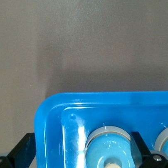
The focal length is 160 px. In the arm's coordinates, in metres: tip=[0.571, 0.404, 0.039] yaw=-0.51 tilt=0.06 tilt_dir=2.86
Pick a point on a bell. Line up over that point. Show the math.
Bell: pixel (108, 151)
Where the gripper would land: (86, 119)
Offset right in the image ≈ 0.026 m
Offset up in the image ≈ -0.022 m
Image right, in the arm's axes = (cos(yaw), sin(yaw)) = (cos(-0.51), sin(-0.51)) = (0.873, -0.488)
Image up, in the arm's axes = (-sin(yaw), cos(yaw)) = (0.488, 0.873)
Move = offset right × image right + offset up × image up = 0.026 × (0.873, -0.488) + (-0.022) × (0.488, 0.873) = (0.012, -0.032) m
New position = tip + move = (0.571, 0.404) + (0.012, -0.032) = (0.583, 0.372) m
Length of the move = √(0.012² + (-0.032)²) = 0.034 m
Lined up already (within 0.02 m)? 0.034 ≥ 0.02, so no
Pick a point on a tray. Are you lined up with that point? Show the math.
Tray: pixel (126, 98)
Where the gripper would land: (86, 119)
Offset right in the image ≈ 0.046 m
Offset up in the image ≈ 0.035 m
Image right, in the arm's axes = (cos(yaw), sin(yaw)) = (cos(-0.51), sin(-0.51)) = (0.873, -0.488)
Image up, in the arm's axes = (-sin(yaw), cos(yaw)) = (0.488, 0.873)
Move = offset right × image right + offset up × image up = 0.046 × (0.873, -0.488) + 0.035 × (0.488, 0.873) = (0.057, 0.008) m
New position = tip + move = (0.571, 0.404) + (0.057, 0.008) = (0.628, 0.412) m
Length of the move = √(0.057² + 0.008²) = 0.058 m
Lined up (within 0.02 m)? 0.058 ≥ 0.02, so no
